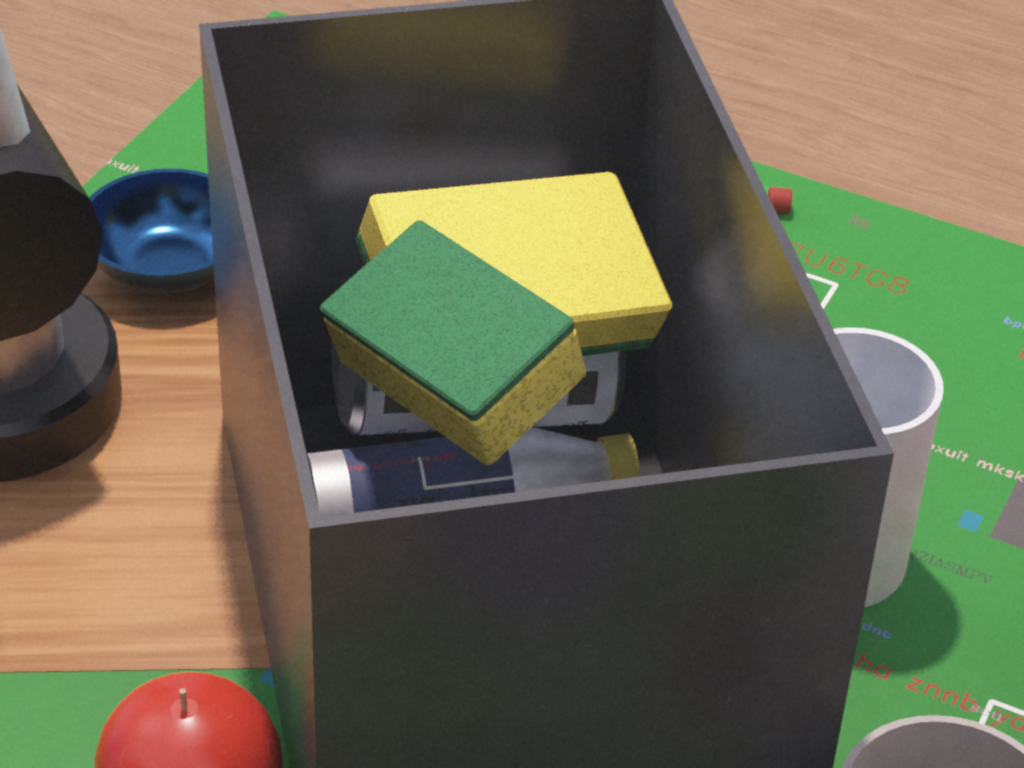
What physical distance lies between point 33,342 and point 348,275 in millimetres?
146

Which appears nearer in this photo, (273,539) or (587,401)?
(273,539)

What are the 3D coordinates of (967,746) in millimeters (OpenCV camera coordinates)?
(175, 139, 918)

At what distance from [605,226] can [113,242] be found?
1.069 feet

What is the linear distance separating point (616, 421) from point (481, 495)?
0.385ft

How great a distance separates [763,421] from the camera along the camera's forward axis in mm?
945

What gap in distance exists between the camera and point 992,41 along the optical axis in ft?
10.075

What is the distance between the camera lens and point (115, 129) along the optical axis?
9.383ft

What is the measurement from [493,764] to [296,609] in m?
0.093

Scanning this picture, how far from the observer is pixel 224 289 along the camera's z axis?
1028 millimetres

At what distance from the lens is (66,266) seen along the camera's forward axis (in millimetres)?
1046

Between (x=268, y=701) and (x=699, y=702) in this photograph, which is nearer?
(x=699, y=702)

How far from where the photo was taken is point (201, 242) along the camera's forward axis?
4.040 feet

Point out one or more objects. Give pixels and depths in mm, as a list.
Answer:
- sponge (454, 341): 895 mm

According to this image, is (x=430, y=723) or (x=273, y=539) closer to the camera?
(x=430, y=723)

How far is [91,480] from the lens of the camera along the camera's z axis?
1103 millimetres

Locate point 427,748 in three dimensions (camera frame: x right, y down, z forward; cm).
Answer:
(-3.0, 13.1, 86.2)

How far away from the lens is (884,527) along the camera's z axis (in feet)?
3.376
